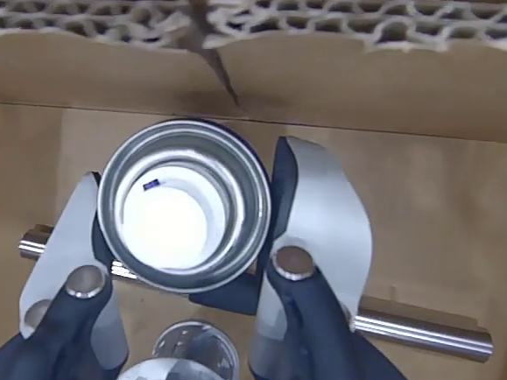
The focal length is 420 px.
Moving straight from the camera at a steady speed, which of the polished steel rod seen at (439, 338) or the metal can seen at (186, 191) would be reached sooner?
The metal can

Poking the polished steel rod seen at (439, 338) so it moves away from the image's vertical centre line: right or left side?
Left

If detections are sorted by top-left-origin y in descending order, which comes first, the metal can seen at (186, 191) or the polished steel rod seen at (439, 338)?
The polished steel rod

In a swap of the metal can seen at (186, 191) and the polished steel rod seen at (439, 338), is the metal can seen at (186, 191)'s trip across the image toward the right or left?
Right

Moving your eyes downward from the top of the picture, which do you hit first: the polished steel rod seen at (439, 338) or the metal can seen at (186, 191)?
The metal can

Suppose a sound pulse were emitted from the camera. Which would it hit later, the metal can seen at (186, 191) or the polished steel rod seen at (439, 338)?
The polished steel rod

